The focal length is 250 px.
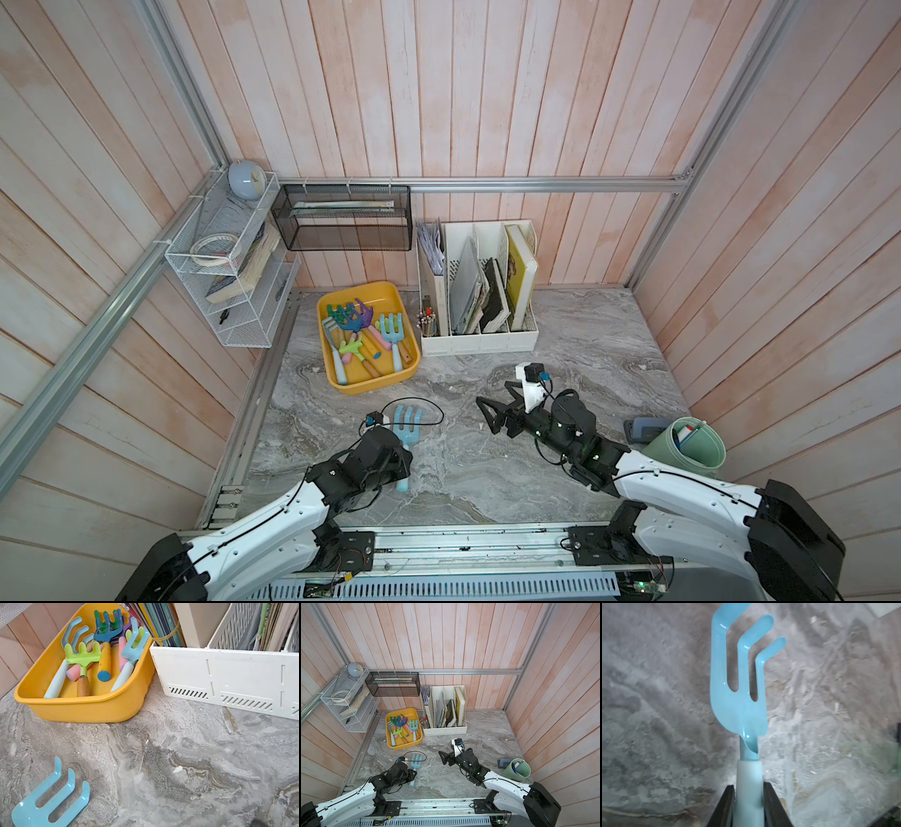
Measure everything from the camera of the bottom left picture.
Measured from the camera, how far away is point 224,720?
1.150ft

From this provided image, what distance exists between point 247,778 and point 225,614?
0.665 feet

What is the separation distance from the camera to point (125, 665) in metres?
0.455

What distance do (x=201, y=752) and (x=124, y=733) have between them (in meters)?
0.124

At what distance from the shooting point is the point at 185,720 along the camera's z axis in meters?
0.372

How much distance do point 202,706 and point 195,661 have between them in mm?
74

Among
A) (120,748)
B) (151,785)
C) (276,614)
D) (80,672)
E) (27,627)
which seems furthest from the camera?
(27,627)

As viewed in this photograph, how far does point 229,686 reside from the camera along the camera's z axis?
0.335 meters

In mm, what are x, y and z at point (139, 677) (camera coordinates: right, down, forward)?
(-17, -54, 370)

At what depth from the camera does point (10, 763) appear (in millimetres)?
432

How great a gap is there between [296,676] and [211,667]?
0.305ft

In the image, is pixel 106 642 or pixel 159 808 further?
pixel 106 642

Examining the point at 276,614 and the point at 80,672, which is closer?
the point at 276,614

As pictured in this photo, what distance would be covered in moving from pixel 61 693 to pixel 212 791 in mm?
362

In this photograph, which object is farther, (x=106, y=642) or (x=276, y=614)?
(x=106, y=642)

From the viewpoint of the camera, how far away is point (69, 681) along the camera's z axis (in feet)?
1.765

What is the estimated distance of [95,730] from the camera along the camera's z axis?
1.379ft

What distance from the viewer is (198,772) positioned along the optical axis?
12.38 inches

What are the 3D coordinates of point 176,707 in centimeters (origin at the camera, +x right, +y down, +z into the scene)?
(3.9, -1.3, 39.5)

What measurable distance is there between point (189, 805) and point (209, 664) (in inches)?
6.36

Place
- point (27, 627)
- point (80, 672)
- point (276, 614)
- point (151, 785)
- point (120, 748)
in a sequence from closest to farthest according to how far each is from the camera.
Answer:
point (276, 614) < point (151, 785) < point (120, 748) < point (80, 672) < point (27, 627)

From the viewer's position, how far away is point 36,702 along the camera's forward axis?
398 mm

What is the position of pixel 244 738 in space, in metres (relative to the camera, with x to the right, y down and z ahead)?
(0.116, 0.025, 0.325)
